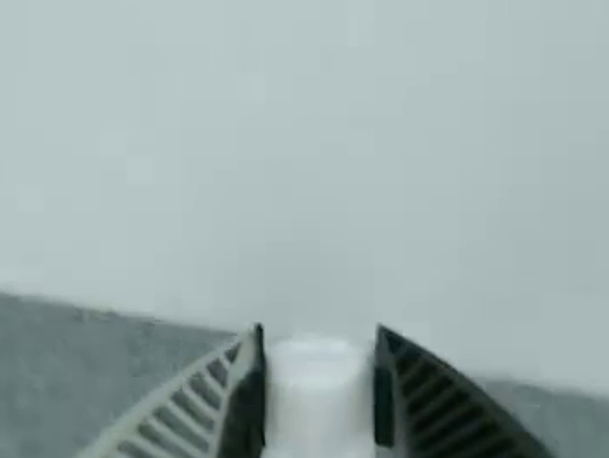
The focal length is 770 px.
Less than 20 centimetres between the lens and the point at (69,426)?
no

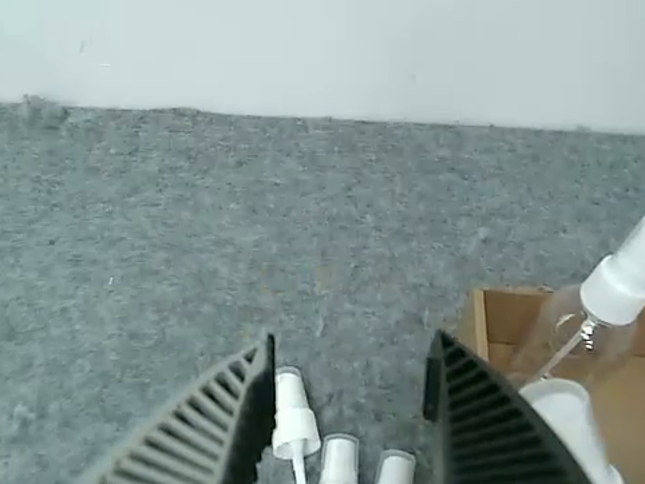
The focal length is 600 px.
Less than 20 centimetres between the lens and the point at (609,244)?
no

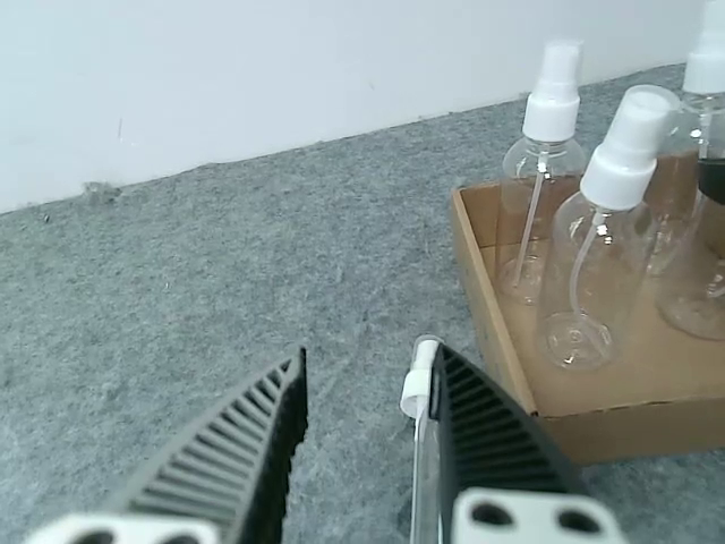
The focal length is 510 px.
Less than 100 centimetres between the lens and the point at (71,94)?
yes

